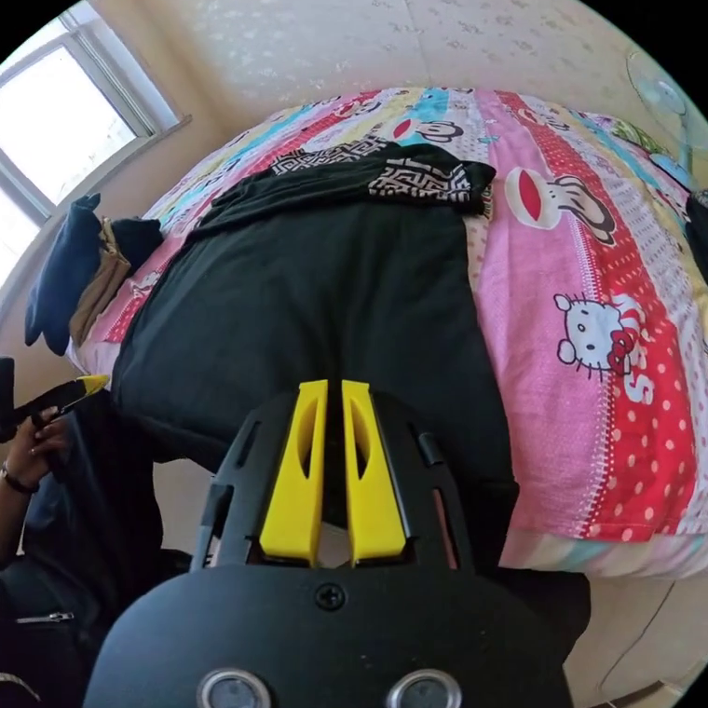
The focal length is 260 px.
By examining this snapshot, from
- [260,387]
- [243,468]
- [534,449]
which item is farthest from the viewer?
[260,387]

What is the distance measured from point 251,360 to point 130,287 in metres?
0.393

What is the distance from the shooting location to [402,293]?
206mm

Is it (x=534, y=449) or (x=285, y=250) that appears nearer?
(x=534, y=449)

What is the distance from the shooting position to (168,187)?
3.426 feet

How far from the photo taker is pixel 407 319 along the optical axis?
0.190m

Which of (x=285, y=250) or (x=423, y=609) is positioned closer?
(x=423, y=609)

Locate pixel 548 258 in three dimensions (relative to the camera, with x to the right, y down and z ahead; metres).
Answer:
(0.183, -0.096, 0.205)

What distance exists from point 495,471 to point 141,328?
0.414 metres

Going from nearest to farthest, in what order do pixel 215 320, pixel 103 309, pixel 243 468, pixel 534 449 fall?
pixel 243 468, pixel 534 449, pixel 215 320, pixel 103 309

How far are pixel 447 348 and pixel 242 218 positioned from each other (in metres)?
0.338

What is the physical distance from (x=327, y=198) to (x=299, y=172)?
0.401 feet

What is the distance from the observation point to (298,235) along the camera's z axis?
28.3cm

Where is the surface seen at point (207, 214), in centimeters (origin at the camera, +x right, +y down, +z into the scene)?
(-26.0, -26.8, 40.6)

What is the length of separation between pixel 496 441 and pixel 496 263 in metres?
0.166

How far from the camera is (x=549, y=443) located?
0.122 metres

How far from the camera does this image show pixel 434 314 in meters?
0.189

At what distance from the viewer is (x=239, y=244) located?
306 mm

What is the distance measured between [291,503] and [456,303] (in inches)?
7.07

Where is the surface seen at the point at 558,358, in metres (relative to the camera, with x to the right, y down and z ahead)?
(0.136, -0.003, 0.146)

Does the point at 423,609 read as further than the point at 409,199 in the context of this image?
No

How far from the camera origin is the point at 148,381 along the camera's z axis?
0.225 metres

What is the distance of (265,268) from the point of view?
0.259 metres
